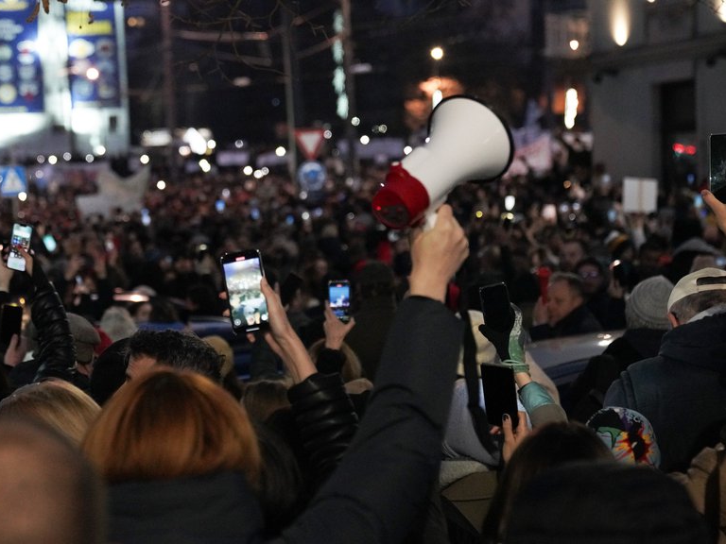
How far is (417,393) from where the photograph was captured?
251 cm

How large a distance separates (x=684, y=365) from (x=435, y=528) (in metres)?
1.71

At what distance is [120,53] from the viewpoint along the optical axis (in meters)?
59.6

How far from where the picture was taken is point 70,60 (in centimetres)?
5160

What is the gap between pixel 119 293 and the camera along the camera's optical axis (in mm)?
12303

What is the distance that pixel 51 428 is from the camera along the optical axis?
201 centimetres

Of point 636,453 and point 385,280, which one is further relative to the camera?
point 385,280

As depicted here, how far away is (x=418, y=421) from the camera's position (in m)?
2.51

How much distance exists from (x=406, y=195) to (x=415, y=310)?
0.23m

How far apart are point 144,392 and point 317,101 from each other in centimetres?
7147

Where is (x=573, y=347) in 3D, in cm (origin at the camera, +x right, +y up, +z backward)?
(124, -44, -749)

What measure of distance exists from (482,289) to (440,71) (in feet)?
147

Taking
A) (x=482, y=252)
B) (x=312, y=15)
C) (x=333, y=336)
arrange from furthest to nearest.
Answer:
1. (x=482, y=252)
2. (x=312, y=15)
3. (x=333, y=336)

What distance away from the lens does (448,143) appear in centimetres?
267

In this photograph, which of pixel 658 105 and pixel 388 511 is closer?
pixel 388 511

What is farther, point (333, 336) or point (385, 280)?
point (385, 280)

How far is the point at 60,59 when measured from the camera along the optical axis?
2897 inches

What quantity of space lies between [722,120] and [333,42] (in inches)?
325

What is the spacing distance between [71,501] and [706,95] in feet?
81.0

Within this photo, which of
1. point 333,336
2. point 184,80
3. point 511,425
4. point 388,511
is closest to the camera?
point 388,511

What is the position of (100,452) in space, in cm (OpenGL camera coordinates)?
(-52, -36, -250)

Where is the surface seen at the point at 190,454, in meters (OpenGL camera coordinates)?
(-0.34, -0.36, -2.47)

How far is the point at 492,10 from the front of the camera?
47429mm
